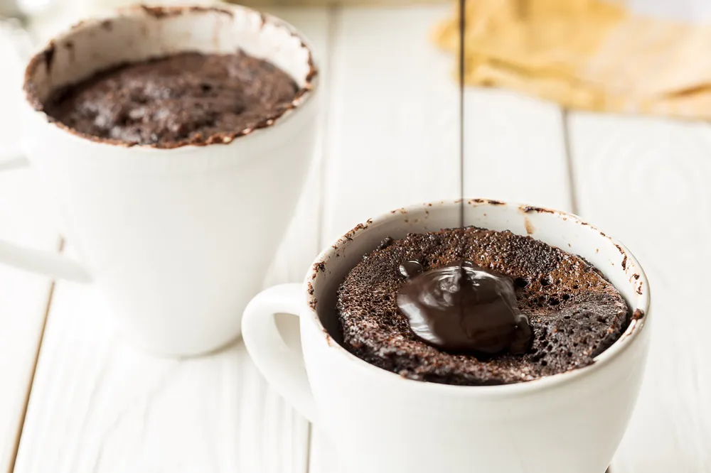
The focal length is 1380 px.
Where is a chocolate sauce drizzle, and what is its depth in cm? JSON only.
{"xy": [464, 310], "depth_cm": 35.0}
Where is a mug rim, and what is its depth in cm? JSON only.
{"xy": [497, 388], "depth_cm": 32.6}
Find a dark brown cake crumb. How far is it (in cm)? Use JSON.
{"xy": [539, 295], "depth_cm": 36.9}
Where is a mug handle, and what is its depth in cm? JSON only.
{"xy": [274, 346], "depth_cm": 39.5}
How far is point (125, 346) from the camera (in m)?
0.467
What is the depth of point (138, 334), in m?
0.460
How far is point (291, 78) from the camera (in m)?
0.478
